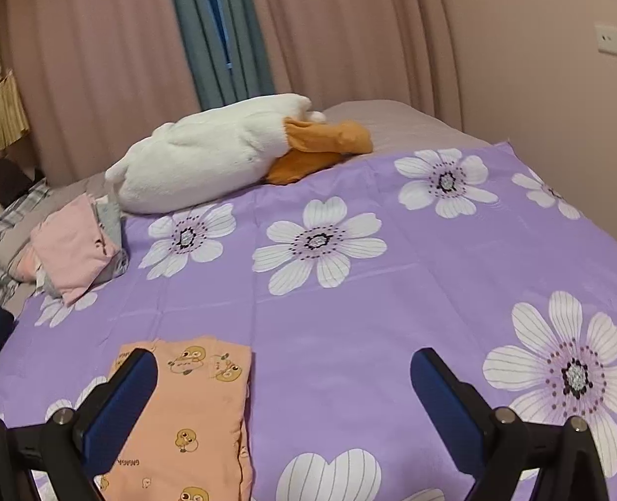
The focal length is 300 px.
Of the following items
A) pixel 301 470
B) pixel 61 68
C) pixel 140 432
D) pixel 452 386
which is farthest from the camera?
pixel 61 68

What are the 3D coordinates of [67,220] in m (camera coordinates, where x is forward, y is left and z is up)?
(0.577, 0.592, 0.084)

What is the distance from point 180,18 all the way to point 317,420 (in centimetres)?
153.9

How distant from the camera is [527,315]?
30.5 centimetres

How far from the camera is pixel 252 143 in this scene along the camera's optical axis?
1.966ft

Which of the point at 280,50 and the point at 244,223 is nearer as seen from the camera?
the point at 244,223

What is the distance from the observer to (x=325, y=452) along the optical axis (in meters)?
0.233

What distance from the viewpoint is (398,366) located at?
0.299m

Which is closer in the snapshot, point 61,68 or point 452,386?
point 452,386

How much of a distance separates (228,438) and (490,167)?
0.743 metres

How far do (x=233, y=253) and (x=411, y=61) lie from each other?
4.275 feet

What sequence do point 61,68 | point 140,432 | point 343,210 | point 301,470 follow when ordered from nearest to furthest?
point 301,470 → point 140,432 → point 343,210 → point 61,68

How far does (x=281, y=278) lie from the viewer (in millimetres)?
474

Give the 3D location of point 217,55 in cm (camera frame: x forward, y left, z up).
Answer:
(110.2, 38.6, 87.7)

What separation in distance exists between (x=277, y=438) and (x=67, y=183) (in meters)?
1.753

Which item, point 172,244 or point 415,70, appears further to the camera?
point 415,70

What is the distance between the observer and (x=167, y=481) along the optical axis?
20.8 cm

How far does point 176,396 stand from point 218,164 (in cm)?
46.7

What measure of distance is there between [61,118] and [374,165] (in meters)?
1.587

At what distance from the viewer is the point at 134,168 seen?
600 mm

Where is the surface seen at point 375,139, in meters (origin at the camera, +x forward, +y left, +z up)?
(0.823, -0.196, 0.319)

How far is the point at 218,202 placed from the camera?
2.170 feet

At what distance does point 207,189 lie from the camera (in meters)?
0.632
